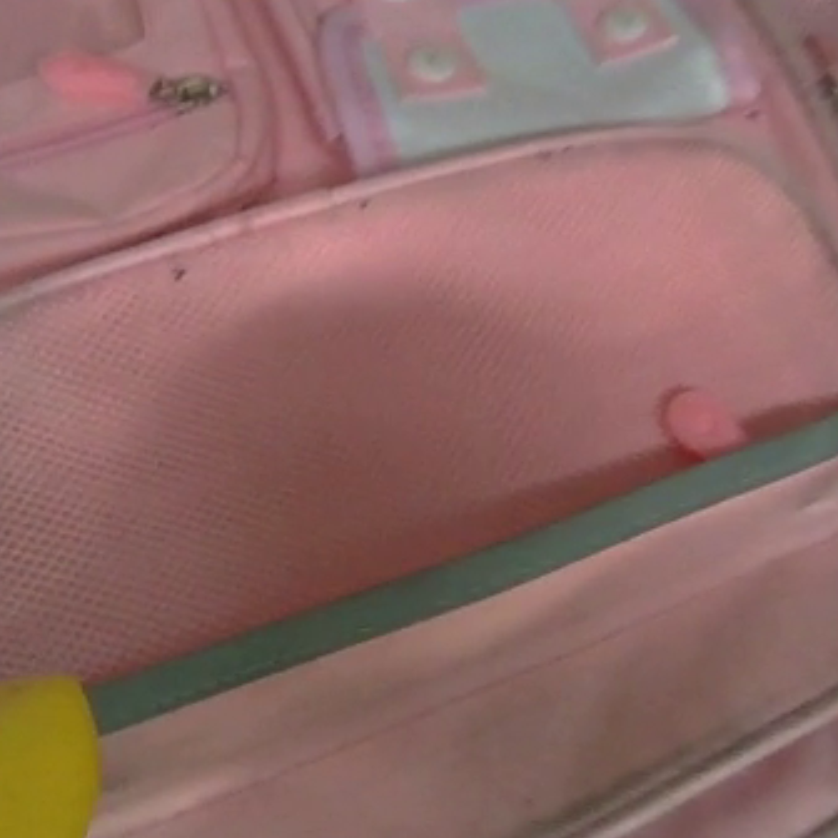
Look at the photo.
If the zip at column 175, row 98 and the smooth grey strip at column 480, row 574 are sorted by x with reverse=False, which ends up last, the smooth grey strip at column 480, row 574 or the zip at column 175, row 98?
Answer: the smooth grey strip
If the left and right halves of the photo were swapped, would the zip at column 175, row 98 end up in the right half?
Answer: yes
